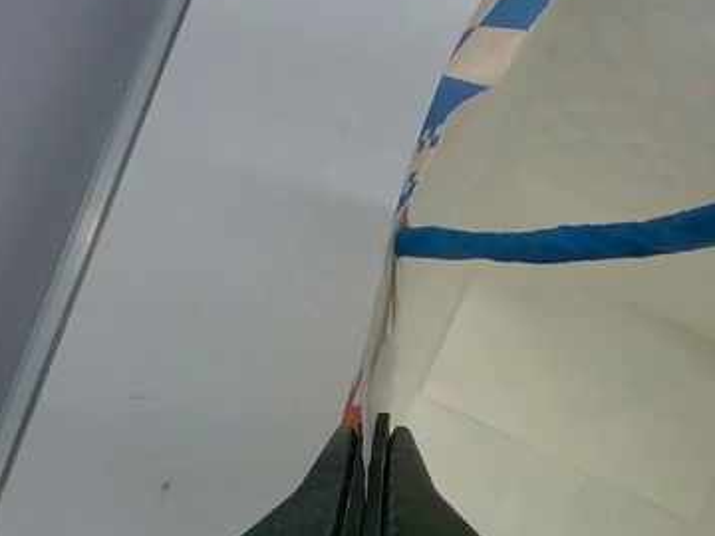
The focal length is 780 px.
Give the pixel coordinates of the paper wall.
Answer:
(698,52)

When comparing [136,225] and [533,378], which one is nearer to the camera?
[533,378]

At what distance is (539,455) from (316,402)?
11.5 cm

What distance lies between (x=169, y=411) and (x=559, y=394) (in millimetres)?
199

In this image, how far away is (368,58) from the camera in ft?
1.421

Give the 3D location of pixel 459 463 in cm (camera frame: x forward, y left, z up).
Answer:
(36.9, -5.0, -9.6)

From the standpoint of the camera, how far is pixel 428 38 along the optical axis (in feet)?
1.415

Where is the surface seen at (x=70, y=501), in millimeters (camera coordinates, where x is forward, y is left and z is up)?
(398, 148, -121)

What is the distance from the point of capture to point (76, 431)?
0.406 m

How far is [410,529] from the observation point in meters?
0.085

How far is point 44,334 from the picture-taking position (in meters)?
0.426

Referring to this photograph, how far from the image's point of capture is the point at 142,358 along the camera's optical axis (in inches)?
16.19

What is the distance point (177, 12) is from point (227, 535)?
0.287 m

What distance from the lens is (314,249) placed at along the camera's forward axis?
413mm

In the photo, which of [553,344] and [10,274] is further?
[10,274]

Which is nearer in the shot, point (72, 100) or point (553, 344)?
point (553, 344)

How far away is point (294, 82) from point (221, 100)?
4.1 centimetres

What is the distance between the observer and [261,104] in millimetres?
435
